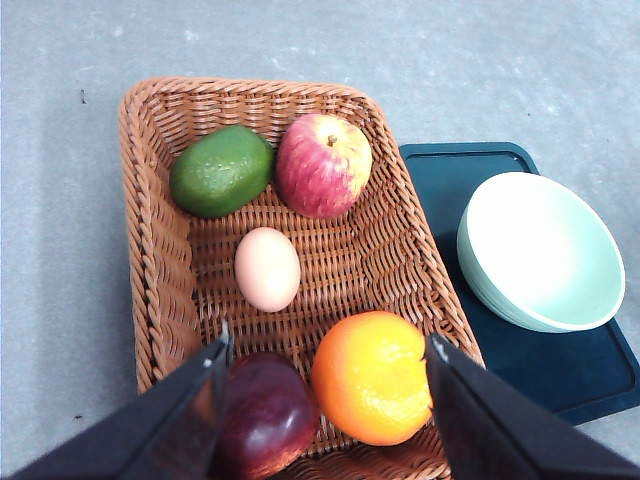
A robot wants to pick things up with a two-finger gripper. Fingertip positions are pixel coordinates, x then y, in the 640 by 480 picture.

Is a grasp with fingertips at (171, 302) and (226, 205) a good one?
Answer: No

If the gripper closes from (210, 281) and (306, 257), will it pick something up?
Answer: Yes

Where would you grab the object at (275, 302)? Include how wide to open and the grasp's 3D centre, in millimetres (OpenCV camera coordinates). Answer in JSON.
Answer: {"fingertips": [[219, 289], [305, 266]], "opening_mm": 65, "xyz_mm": [-49, 27, 323]}

